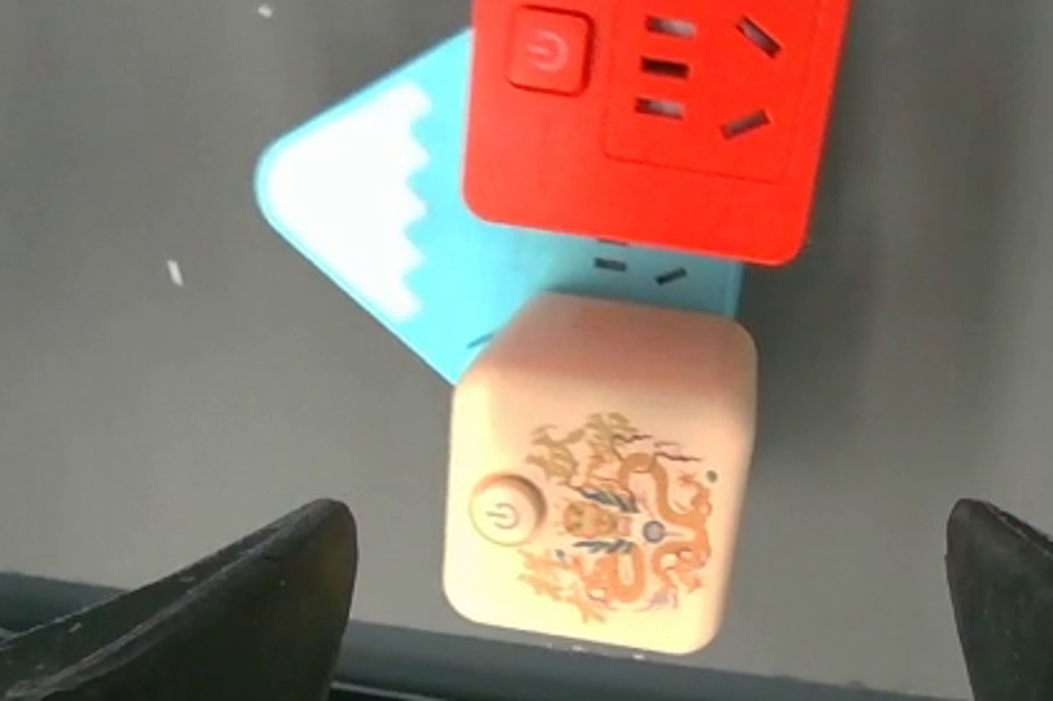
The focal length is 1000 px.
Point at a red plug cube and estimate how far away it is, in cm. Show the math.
Pixel: (659, 16)
Edge pixels: (474, 27), (835, 83)
Apparent size = sqrt((835 - 474)^2 + (83 - 27)^2) = 365 px
True size: about 5.9 cm
Distance from the camera = focal length * true size / apparent size = 1000 * 5.9 / 365 = 16.2 cm
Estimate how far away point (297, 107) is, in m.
0.28
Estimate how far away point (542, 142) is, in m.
0.17
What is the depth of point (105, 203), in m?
0.31
